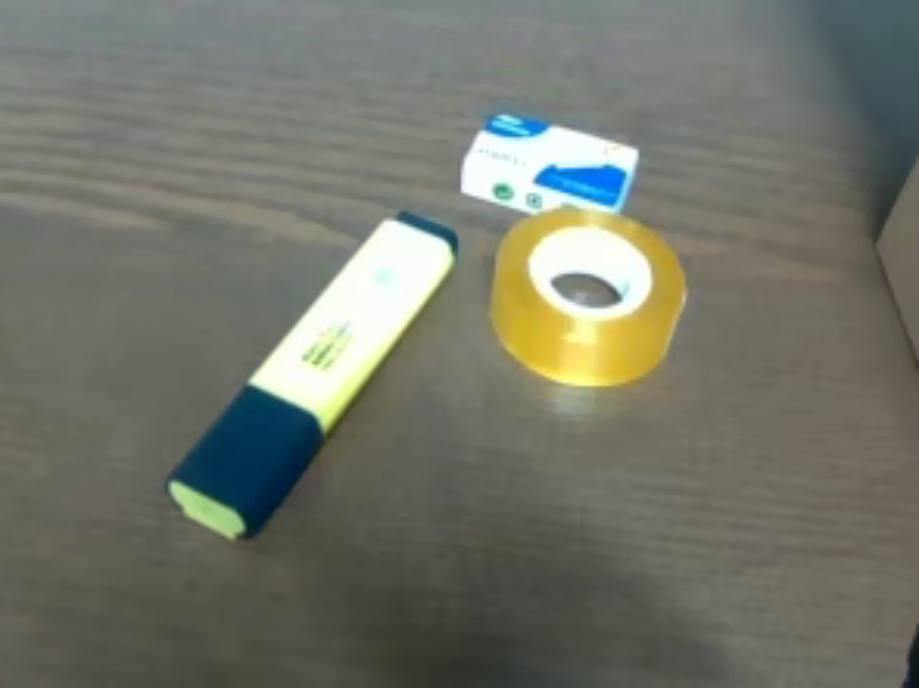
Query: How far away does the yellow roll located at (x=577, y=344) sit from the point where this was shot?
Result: about 28.1 centimeters
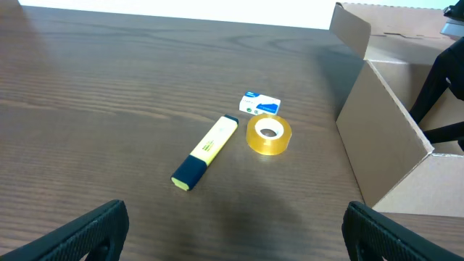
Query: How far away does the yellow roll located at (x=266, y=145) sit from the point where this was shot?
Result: about 28.1 centimeters
